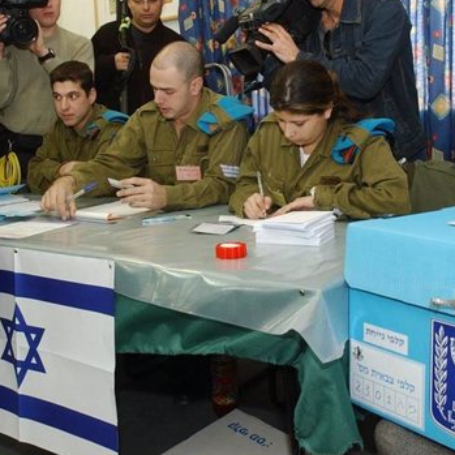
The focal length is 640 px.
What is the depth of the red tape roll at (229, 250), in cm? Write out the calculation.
Edge pixels: (215, 251), (247, 251)
Real span: about 6.3 cm
Span in the image = 247 - 215 = 32 px
Distance from the camera = focal length * real span / span in the image = 640 * 6.3 / 32 = 126.0 cm
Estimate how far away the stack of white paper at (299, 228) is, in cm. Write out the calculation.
Edge pixels: (253, 228), (334, 228)
Real span: about 17.0 cm
Span in the image = 334 - 253 = 81 px
Distance from the camera = focal length * real span / span in the image = 640 * 17.0 / 81 = 134.3 cm
